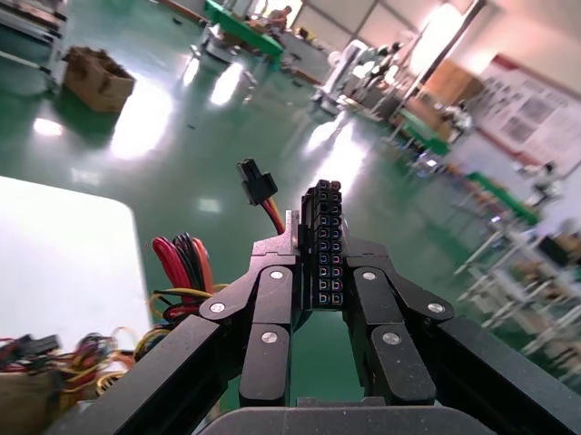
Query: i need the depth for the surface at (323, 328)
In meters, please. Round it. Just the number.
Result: 2.52
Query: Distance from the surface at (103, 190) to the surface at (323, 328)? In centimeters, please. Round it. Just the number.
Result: 155
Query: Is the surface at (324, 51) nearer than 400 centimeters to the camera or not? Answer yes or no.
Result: No
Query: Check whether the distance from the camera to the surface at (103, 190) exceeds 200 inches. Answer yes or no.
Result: No
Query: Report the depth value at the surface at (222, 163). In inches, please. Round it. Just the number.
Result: 128
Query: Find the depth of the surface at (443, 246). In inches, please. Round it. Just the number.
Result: 186
